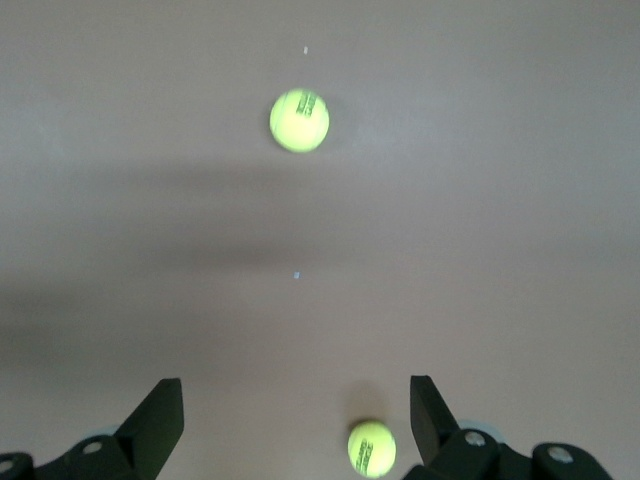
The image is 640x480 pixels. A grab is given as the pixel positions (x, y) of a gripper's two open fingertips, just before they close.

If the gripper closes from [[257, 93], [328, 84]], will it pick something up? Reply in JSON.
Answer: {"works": false, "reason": "slips"}

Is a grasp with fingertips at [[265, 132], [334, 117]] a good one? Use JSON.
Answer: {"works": true}

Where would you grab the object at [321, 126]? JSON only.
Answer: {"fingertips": [[264, 134], [335, 109]]}

